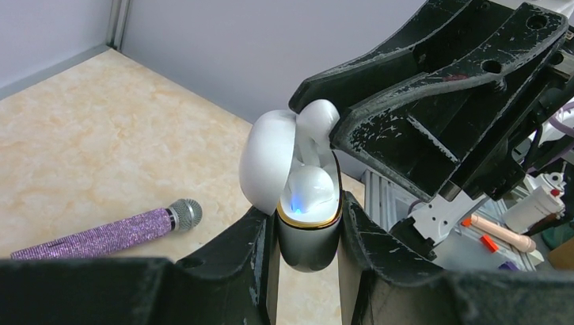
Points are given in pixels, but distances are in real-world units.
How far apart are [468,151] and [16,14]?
0.717 metres

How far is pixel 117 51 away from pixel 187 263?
952 mm

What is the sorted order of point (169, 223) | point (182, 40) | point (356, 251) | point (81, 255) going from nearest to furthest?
point (356, 251) < point (81, 255) < point (169, 223) < point (182, 40)

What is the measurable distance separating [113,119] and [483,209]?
3.549 ft

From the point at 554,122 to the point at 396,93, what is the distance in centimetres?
35.7

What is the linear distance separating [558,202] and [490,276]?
4.080ft

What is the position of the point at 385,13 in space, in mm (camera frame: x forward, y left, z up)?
(703, -208, 316)

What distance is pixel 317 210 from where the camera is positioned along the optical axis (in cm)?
11.1

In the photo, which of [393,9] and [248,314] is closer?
[248,314]

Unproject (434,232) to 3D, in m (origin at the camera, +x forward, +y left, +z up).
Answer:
(0.570, -0.252, -0.120)

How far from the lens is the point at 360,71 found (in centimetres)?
13.6

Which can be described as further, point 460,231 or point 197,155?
point 460,231

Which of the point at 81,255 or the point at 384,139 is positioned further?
the point at 81,255

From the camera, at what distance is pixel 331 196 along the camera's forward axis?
0.114 m

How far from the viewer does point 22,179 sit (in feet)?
1.678

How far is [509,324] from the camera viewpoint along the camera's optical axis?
0.031m

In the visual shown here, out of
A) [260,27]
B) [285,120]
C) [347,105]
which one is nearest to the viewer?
[285,120]

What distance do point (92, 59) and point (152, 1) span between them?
190mm

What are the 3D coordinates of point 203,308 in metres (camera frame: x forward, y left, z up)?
(0.046, 0.011, -0.019)

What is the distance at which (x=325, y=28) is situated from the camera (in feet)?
2.458

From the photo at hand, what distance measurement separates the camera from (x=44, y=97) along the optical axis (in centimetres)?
63.4

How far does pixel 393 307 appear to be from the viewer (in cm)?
5.2

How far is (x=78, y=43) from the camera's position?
76.1 centimetres
